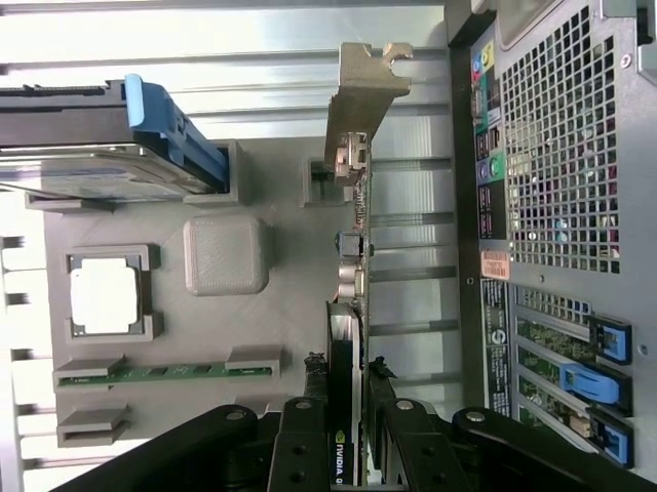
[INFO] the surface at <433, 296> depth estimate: 298 millimeters.
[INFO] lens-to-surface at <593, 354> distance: 173 millimeters.
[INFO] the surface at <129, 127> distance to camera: 123 millimeters.
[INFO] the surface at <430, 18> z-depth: 290 millimeters.
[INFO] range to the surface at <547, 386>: 283 millimeters.
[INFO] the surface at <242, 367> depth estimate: 263 millimeters.
